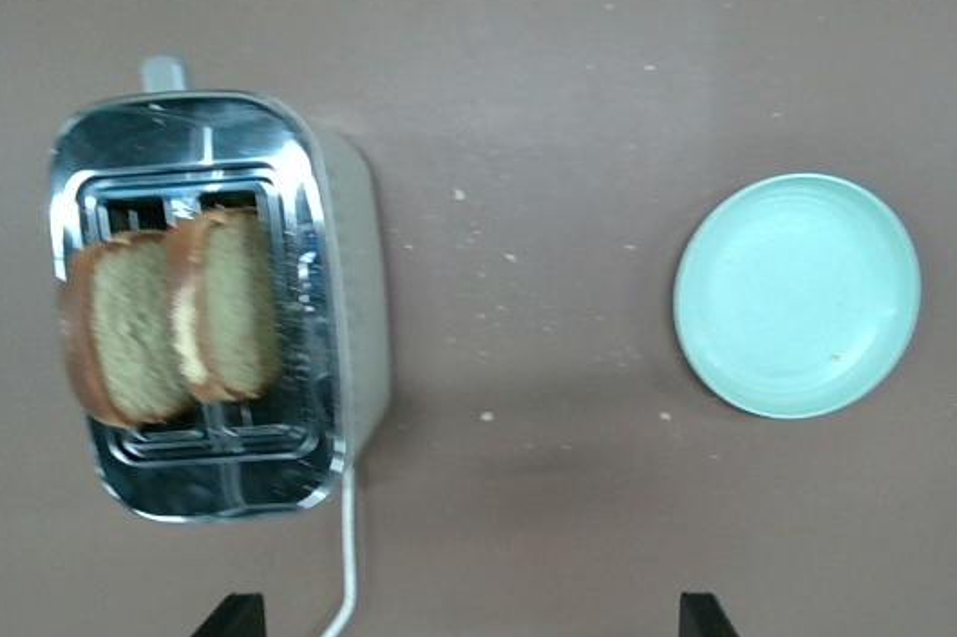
- What would you say the width of the pale green plate is? Round it.
- 0.20 m
- Which of the two, the brown crust at (82, 357) or the pale green plate, is further from the camera?
- The pale green plate
- I'd like the real length of the bread slice at (227, 339), please. Round it.
- 0.10 m
